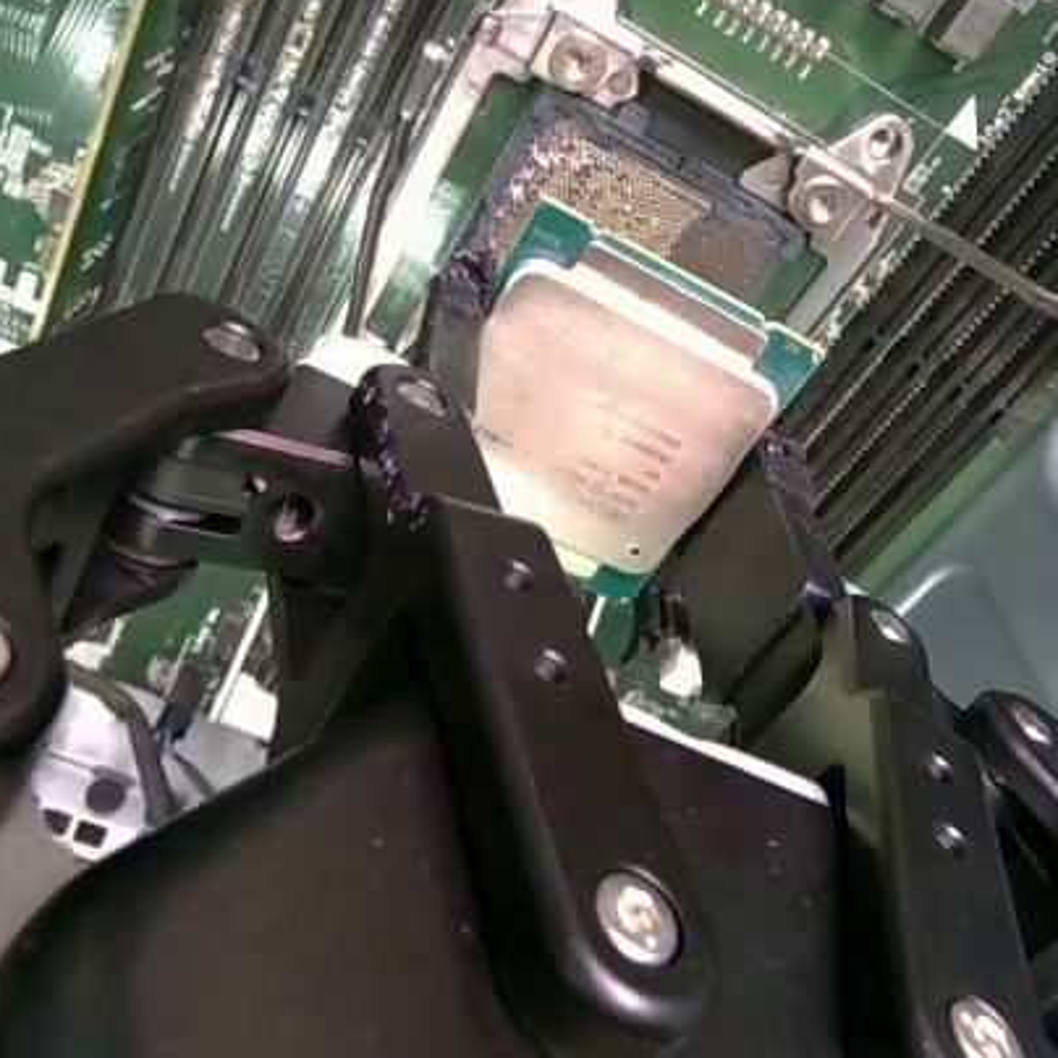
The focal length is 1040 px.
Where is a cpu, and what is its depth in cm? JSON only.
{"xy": [627, 394], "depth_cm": 14.3}
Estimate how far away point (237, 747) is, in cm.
27.7
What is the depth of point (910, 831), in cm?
8.4
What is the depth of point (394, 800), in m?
0.070
